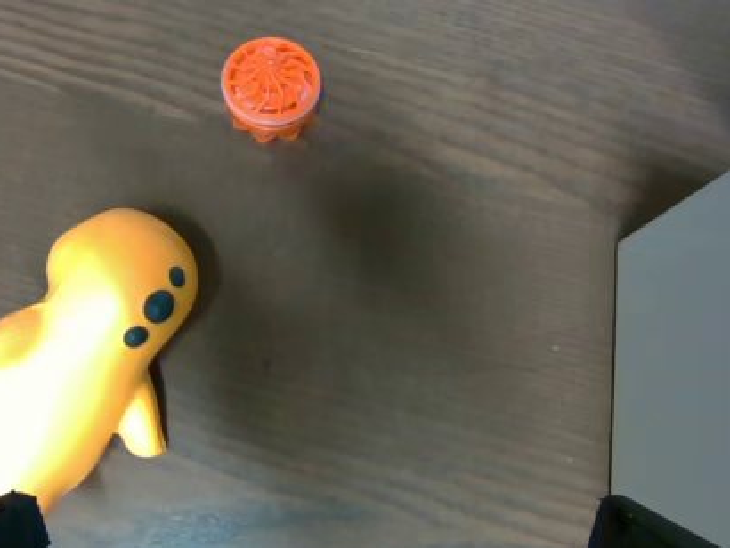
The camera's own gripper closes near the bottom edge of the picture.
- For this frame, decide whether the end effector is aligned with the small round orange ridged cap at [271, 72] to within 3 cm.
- no
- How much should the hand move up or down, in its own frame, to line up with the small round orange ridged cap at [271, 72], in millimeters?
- up 57 mm
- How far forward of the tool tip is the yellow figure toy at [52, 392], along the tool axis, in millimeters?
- 113 mm
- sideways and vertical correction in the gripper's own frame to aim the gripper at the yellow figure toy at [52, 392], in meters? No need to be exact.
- left 0.10 m and down 0.05 m
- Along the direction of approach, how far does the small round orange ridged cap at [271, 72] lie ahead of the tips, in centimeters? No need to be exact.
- 25 cm
